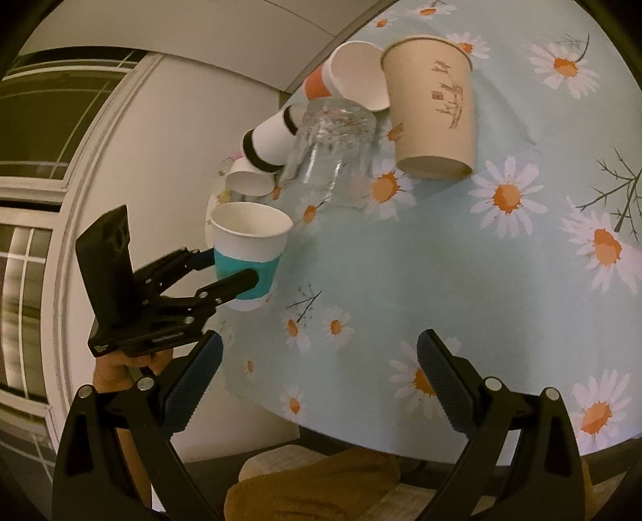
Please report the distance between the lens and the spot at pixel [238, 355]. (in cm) Close to 42 cm.
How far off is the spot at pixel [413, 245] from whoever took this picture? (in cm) It's 17 cm away.
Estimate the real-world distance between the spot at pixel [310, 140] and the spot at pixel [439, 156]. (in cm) Estimated: 11 cm.
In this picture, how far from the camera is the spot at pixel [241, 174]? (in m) Approximately 0.32 m.
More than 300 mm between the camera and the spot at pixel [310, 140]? No
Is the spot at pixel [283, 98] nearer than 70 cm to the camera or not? No
